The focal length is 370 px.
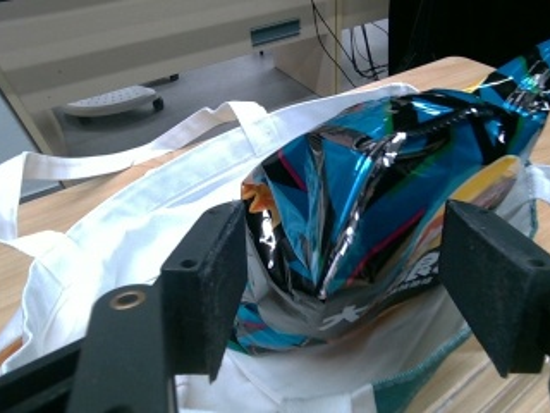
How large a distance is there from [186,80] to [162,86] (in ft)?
0.427

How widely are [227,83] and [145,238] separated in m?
1.787

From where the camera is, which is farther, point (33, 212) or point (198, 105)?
point (198, 105)

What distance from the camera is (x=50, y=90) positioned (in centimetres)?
120.4

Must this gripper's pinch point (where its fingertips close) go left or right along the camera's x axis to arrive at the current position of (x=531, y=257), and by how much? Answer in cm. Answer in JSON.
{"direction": "right", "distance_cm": 3.2}

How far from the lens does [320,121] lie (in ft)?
1.002

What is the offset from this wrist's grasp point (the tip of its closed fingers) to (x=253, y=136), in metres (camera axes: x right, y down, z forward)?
(-0.036, -0.065, 0.198)

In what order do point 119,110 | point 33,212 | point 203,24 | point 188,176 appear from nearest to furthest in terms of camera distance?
point 188,176
point 33,212
point 203,24
point 119,110

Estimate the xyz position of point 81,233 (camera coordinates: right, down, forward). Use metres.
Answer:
(-0.127, 0.018, 0.258)

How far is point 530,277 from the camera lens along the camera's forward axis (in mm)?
65

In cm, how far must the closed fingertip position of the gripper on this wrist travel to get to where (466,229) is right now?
3.7

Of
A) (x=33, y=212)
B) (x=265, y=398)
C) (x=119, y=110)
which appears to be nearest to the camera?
(x=265, y=398)

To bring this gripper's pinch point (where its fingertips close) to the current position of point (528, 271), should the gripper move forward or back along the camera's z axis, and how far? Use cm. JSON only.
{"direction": "back", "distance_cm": 4.7}

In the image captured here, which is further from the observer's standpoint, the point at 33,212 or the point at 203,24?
the point at 203,24

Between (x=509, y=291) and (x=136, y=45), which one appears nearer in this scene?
(x=509, y=291)

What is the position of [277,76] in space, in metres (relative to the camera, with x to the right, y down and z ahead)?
(0.017, -0.674, 1.942)

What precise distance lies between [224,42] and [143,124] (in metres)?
0.586

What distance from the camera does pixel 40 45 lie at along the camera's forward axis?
44.53 inches

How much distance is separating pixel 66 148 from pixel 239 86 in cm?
82.5

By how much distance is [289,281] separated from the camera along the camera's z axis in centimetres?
12.6

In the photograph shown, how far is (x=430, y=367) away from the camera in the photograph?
130mm

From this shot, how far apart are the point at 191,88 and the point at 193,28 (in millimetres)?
679

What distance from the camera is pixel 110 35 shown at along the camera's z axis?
1.191 meters

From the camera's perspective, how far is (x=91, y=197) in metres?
0.402

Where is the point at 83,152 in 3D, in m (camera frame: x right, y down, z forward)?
(-0.778, -0.222, 1.589)

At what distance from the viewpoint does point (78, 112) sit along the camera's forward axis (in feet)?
5.563

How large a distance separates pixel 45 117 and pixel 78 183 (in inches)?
47.98
